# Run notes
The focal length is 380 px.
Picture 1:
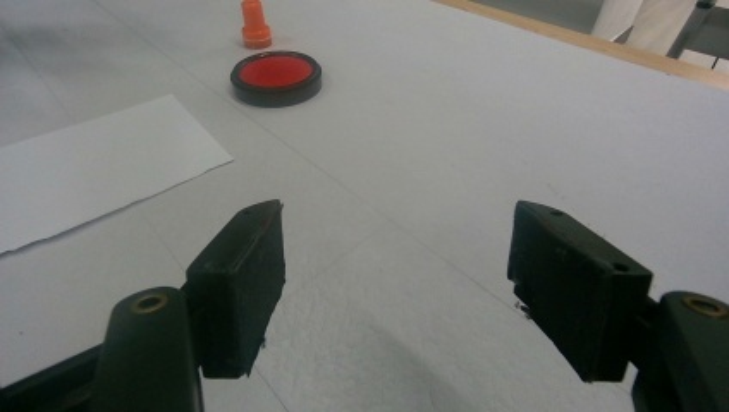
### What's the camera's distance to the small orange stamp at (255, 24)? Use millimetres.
333 millimeters

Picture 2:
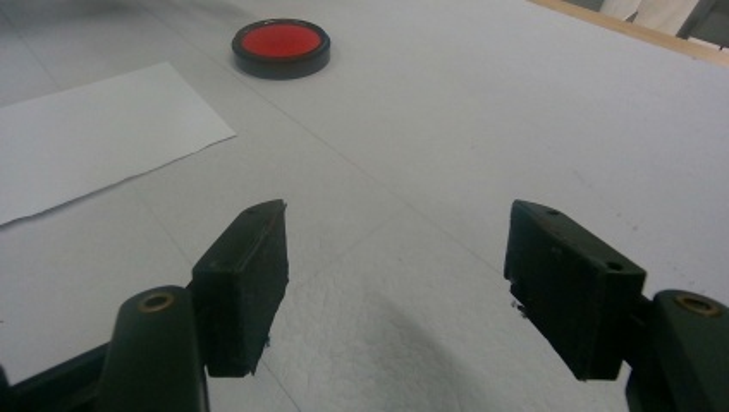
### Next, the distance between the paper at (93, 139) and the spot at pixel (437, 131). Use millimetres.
191 millimeters

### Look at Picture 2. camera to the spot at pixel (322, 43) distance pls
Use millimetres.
261 millimeters

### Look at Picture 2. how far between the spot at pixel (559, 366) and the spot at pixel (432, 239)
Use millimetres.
67 millimeters

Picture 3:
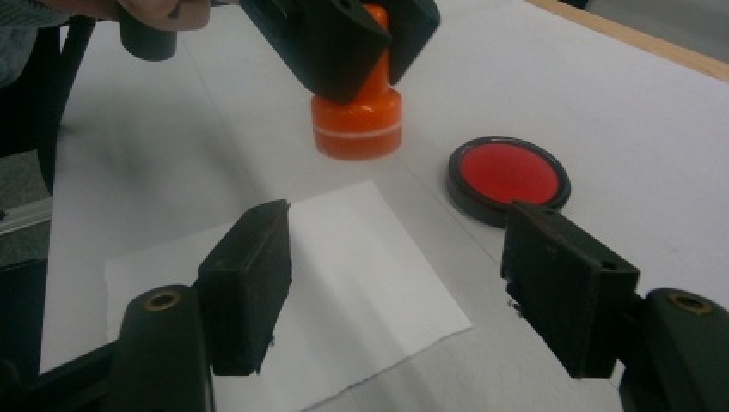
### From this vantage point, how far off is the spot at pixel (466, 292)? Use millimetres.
175 millimeters

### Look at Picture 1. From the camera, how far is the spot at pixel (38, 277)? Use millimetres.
166 millimeters

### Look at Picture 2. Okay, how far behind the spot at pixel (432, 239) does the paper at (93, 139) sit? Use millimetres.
36 millimeters

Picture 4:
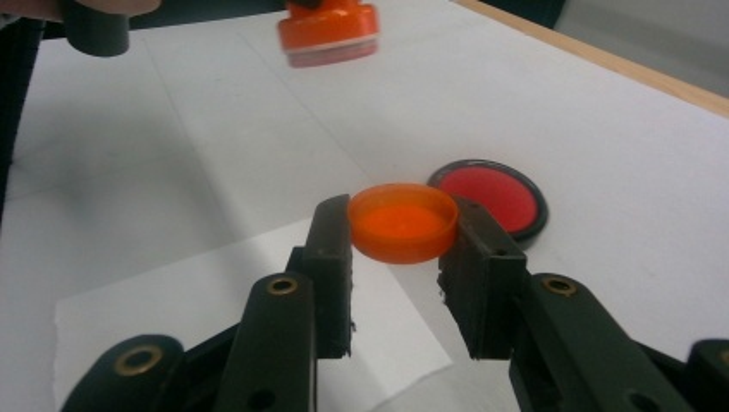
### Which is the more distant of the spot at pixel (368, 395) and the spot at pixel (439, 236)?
The spot at pixel (368, 395)

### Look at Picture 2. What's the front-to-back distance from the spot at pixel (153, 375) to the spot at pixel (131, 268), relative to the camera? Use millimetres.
99 millimeters

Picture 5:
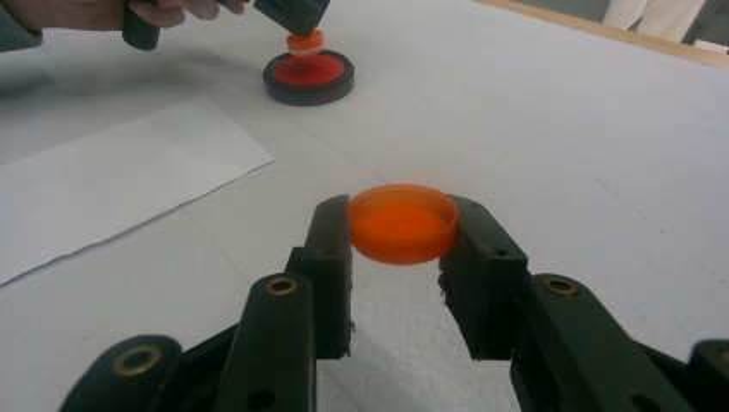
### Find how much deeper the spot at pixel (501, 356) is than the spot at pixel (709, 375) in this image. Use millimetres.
23 millimeters

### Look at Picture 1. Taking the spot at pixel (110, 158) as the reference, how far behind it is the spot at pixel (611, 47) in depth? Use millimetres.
174 millimeters

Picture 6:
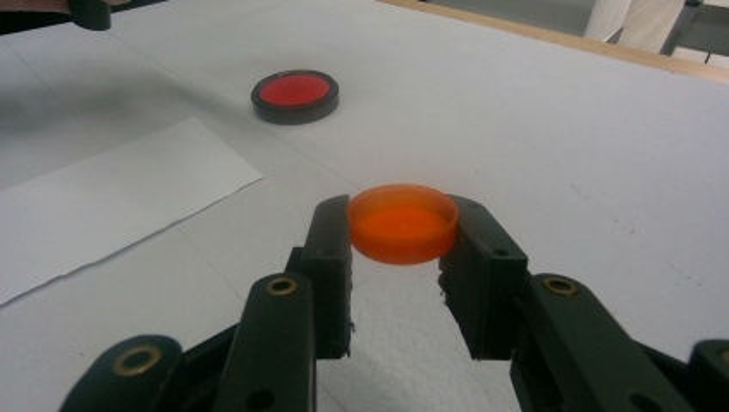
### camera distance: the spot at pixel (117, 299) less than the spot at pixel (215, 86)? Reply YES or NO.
YES

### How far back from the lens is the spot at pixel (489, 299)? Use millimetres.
74 millimeters

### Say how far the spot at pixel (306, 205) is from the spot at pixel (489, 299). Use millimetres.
153 millimeters

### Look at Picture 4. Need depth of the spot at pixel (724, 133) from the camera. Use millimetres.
287 millimeters

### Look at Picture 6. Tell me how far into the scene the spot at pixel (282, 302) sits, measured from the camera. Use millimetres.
65 millimeters

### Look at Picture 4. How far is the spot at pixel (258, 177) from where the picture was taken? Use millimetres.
237 millimeters

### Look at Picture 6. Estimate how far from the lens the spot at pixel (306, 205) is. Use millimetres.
215 millimeters

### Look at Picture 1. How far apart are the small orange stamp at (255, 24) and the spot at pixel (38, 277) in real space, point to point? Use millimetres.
260 millimeters

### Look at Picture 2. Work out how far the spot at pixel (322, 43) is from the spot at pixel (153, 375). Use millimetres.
251 millimeters

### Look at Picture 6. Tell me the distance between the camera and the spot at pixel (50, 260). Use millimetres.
190 millimeters

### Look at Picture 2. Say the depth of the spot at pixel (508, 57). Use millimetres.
285 millimeters

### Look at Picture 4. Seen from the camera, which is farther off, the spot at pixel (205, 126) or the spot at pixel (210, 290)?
The spot at pixel (205, 126)

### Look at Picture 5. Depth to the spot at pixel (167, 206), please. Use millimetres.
198 millimeters

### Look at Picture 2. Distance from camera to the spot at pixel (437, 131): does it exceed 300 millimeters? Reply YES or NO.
NO

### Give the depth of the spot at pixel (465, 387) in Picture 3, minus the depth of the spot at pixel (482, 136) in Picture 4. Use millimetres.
-131 millimeters

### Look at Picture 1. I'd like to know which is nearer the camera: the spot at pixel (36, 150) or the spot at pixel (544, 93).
The spot at pixel (36, 150)

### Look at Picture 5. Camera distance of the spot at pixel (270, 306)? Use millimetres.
63 millimeters

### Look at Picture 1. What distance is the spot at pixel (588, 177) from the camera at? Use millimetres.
218 millimeters

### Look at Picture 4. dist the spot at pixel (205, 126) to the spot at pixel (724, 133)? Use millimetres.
396 millimeters

